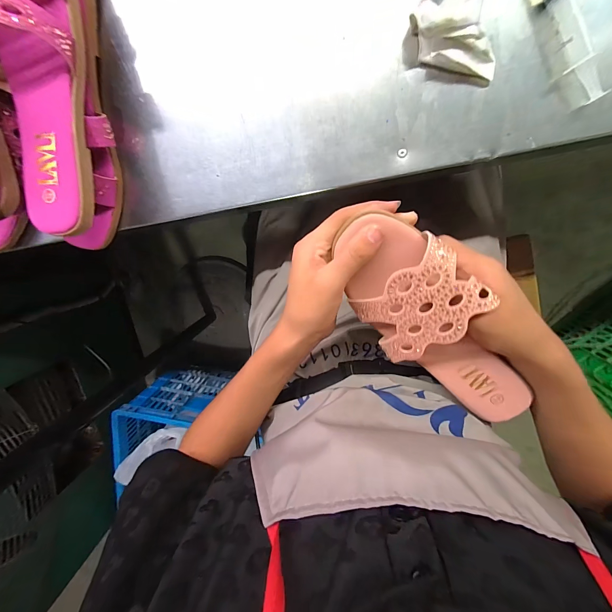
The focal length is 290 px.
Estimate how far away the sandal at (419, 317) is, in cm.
27.3
